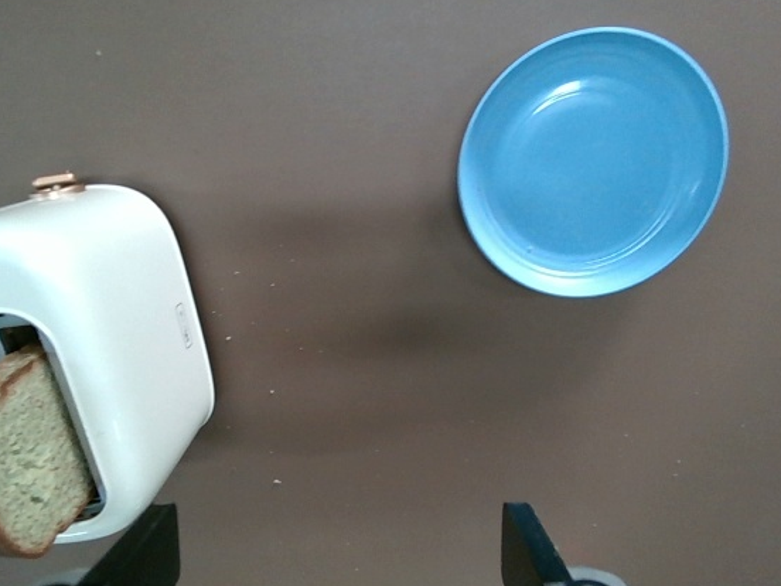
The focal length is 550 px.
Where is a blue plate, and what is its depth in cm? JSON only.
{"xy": [593, 153], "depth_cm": 42.4}
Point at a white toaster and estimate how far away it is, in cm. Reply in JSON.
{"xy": [75, 269], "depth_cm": 32.5}
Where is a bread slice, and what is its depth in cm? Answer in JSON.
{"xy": [14, 472], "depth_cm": 30.4}
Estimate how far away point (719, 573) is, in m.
0.565
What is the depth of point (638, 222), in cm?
43.7
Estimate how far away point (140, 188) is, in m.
0.452
